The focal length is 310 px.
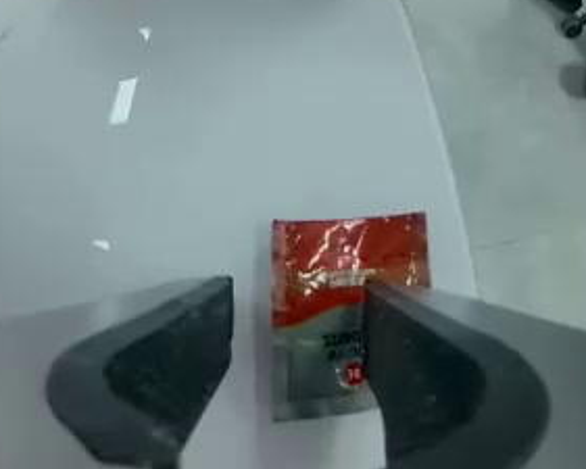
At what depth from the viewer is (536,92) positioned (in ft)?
1.977

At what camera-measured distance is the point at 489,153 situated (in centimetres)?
57.9

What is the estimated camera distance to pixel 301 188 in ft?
0.454

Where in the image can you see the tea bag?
(347,272)

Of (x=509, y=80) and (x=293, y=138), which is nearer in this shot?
(x=293, y=138)

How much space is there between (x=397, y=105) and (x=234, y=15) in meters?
0.111

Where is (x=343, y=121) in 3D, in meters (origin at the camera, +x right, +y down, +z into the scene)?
(0.024, -0.053, 0.142)

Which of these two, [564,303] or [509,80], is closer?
[564,303]

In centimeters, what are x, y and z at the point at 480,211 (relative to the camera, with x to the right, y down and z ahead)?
(36.0, -2.6, 56.2)

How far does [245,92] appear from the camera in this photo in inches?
5.72

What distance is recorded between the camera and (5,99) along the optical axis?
146 millimetres

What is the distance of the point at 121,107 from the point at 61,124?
0.126 feet

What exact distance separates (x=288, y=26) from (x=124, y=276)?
0.156 metres

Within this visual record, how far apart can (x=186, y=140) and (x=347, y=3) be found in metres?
0.128

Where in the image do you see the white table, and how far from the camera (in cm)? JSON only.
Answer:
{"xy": [157, 144], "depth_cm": 14.2}

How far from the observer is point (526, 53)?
0.624 m

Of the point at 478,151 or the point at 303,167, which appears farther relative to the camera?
the point at 478,151

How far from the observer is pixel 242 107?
0.473ft

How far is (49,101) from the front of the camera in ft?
0.477
